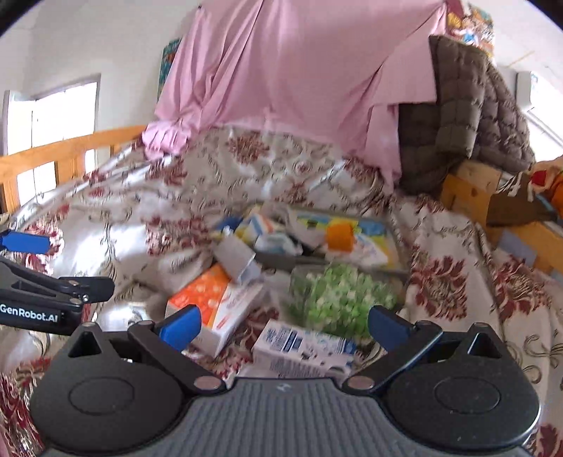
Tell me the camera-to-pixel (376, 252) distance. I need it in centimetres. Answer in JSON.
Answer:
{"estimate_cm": 48.7}
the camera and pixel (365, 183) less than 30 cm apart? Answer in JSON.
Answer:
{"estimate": false}
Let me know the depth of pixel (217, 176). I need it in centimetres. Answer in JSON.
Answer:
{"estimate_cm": 70.9}
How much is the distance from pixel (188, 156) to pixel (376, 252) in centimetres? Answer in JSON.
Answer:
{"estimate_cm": 63.8}
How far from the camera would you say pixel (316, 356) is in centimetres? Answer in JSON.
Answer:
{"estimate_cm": 27.1}
